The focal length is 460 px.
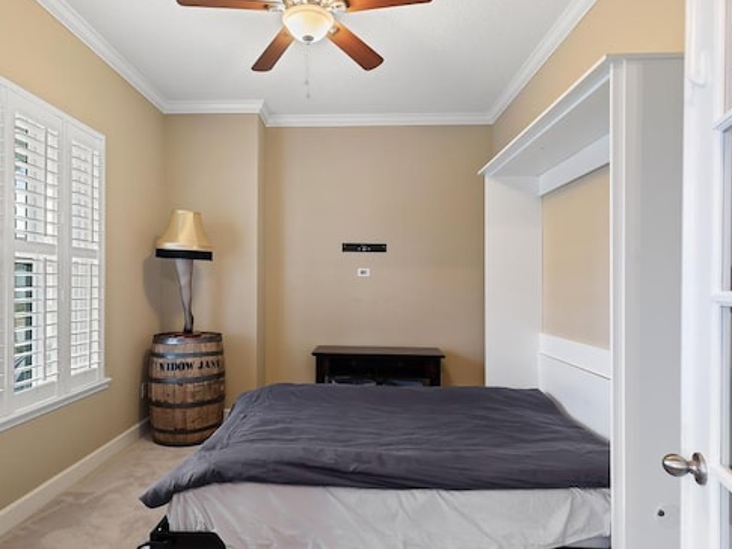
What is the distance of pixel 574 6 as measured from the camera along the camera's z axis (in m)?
2.48

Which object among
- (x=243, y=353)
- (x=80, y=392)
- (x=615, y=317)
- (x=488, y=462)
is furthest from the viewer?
(x=243, y=353)

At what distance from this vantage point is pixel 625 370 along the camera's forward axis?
148 centimetres

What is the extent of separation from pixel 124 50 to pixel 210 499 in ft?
9.13

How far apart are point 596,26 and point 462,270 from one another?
2.17 metres

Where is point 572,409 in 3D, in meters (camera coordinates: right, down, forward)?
(1.14, 0.75, 2.63)

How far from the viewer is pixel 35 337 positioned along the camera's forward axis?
228 centimetres

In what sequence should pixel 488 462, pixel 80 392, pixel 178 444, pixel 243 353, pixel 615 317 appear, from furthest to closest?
pixel 243 353
pixel 178 444
pixel 80 392
pixel 488 462
pixel 615 317

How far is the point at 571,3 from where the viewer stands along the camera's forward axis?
2.48m

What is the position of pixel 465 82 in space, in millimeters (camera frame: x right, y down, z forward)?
(736, -1440, 3448)

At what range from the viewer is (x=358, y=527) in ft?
5.52

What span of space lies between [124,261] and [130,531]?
70.4 inches

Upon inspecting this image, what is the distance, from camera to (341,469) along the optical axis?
5.61ft

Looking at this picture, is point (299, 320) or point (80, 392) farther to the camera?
point (299, 320)

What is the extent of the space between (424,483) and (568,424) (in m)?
1.06

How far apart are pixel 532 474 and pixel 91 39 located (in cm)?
328

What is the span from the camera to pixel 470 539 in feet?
5.56

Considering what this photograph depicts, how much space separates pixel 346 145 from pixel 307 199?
61 cm

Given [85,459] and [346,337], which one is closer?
[85,459]

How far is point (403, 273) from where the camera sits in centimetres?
413

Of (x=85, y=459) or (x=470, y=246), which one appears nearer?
(x=85, y=459)

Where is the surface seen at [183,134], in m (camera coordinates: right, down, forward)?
(-1.57, -1.20, 3.82)

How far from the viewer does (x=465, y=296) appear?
4.12m
